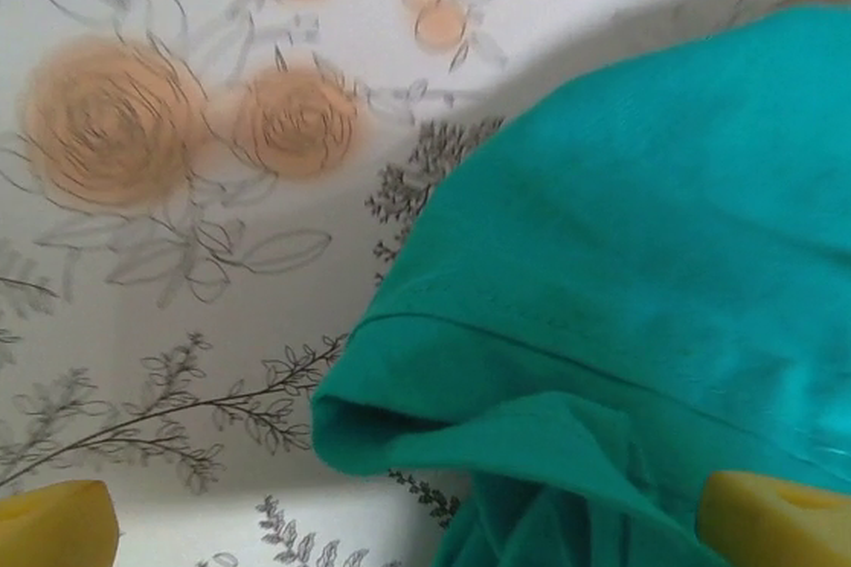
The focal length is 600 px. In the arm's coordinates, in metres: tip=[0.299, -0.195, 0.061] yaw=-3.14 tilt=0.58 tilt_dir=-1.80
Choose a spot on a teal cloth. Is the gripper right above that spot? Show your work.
Teal cloth: at (624, 308)
Spot straight below the gripper: (395, 487)
Gap right in the image ~ 0.050 m
Gap up in the image ~ 0.032 m
Image right, in the arm's axes = (cos(yaw), sin(yaw)) = (cos(-3.14), sin(-3.14)) = (-1.000, -0.002)
Image up, in the arm's axes = (-sin(yaw), cos(yaw)) = (0.002, -1.000)
Move = gap right * image right + gap up * image up = 0.050 * (-1.000, -0.002) + 0.032 * (0.002, -1.000) = (-0.050, -0.032) m
Goal = tip + move = (0.299, -0.195) + (-0.050, -0.032) = (0.249, -0.227) m
Length of the move = sqrt((-0.050)**2 + (-0.032)**2) = 0.059 m
Lined up (within 0.02 m)? 0.059 >= 0.02, so no
